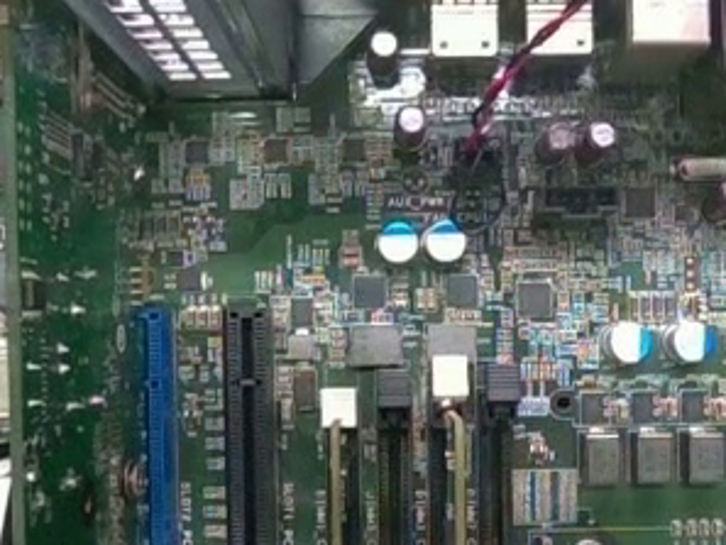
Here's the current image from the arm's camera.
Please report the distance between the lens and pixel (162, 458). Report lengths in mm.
About 189 millimeters.

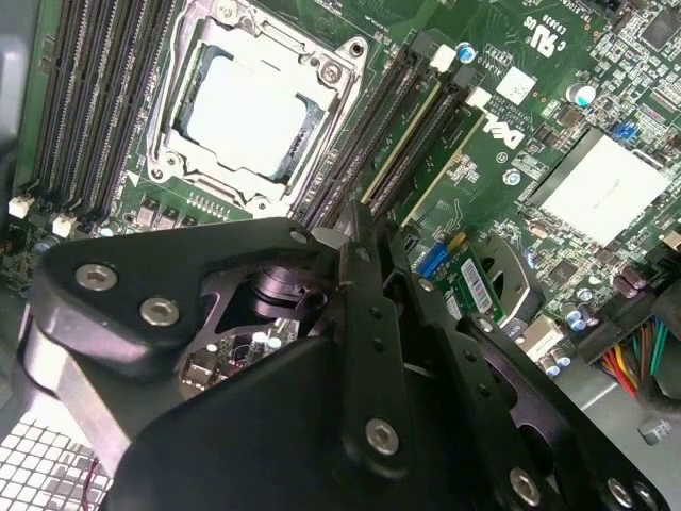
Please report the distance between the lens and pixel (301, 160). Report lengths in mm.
About 195 millimeters.

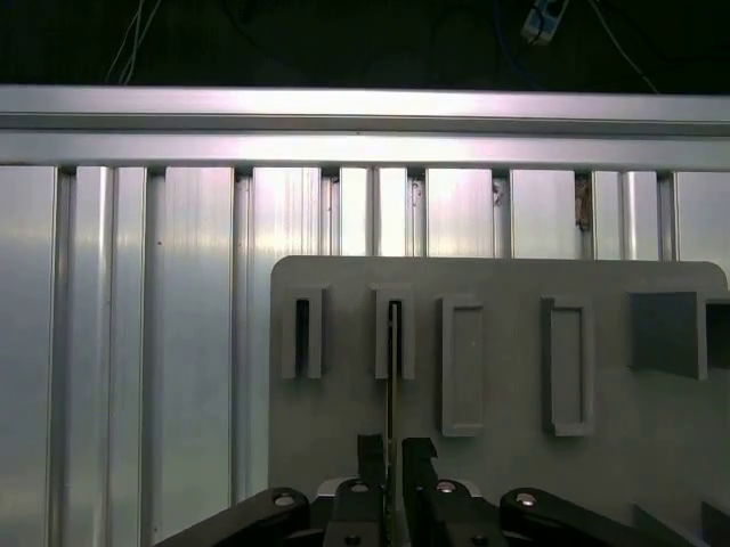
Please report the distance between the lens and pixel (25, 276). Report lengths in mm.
About 201 millimeters.

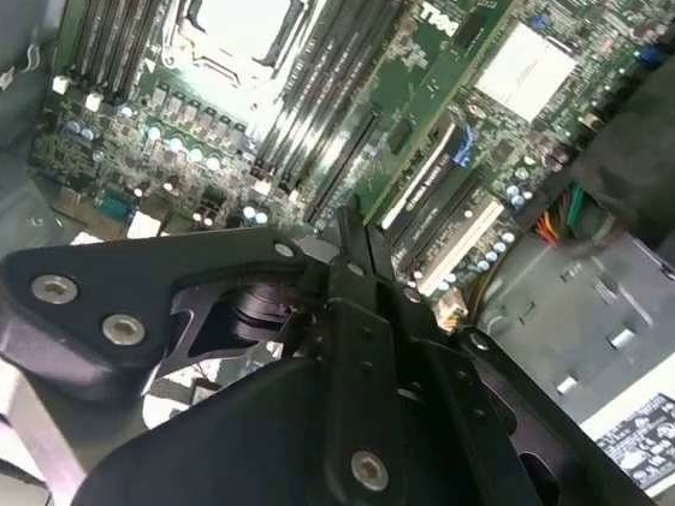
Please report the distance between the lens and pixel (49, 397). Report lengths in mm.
About 67 millimeters.

